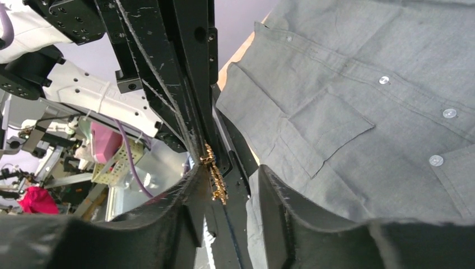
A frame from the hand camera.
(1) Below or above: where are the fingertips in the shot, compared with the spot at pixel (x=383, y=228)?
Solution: Above.
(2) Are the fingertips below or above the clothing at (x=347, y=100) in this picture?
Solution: Below.
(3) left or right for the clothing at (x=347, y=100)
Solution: Right.
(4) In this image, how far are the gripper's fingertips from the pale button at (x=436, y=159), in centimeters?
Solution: 23.8 cm.
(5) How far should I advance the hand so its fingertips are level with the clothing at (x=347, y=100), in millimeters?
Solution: 192 mm.
